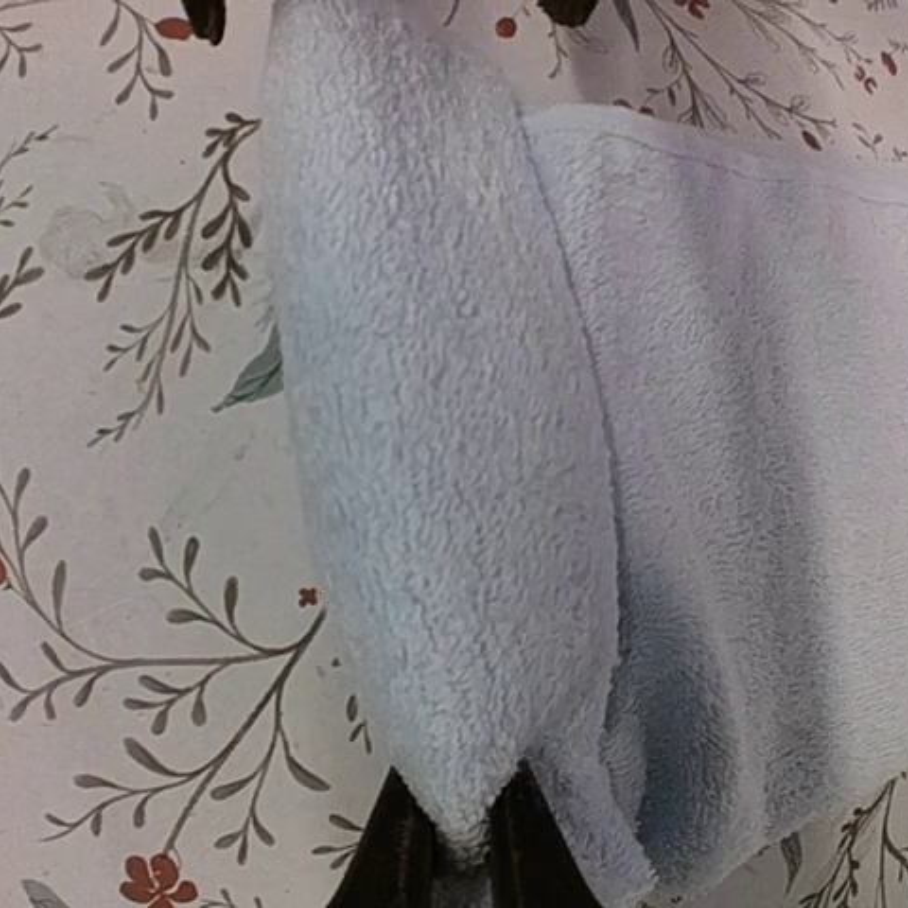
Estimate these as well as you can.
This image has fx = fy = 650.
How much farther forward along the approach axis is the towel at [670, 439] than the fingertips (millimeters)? 60
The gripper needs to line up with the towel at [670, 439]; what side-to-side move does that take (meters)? 0.046 to the right
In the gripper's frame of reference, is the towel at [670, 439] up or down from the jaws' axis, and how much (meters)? 0.032 up
